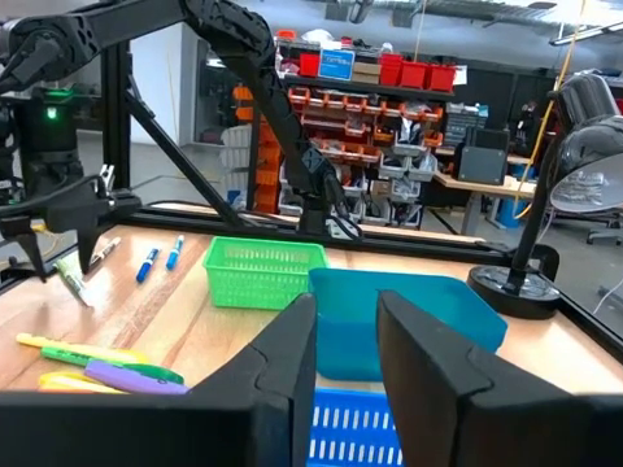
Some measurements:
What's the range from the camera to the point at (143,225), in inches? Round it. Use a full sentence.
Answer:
The point at (143,225) has a depth from the camera of 29 inches.
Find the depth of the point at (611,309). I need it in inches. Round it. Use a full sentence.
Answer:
The distance between the lens and the point at (611,309) is 103 inches.
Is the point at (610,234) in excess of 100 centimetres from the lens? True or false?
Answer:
true
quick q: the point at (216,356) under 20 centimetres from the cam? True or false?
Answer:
false
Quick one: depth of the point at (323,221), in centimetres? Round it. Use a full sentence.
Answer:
Looking through the camera, the point at (323,221) is about 76 centimetres away.
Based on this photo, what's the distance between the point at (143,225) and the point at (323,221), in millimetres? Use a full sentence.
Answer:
In the real scene, the point at (143,225) and the point at (323,221) are separated by 320 millimetres, point to point.
